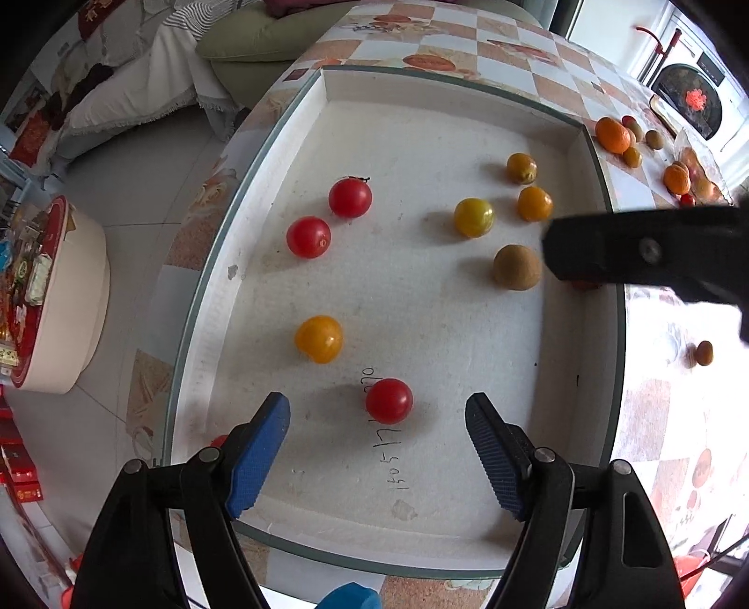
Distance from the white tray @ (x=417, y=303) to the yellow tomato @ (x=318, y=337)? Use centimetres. About 5.2 cm apart.
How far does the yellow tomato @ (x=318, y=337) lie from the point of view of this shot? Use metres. About 0.121 m.
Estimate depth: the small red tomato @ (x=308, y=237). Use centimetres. It's about 13.3 cm away.
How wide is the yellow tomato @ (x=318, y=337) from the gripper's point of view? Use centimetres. Something like 2.0 cm.
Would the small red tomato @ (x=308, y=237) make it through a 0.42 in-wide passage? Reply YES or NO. NO.
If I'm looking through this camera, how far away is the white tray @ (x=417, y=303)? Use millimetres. The camera is 142 mm from the white tray @ (x=417, y=303).
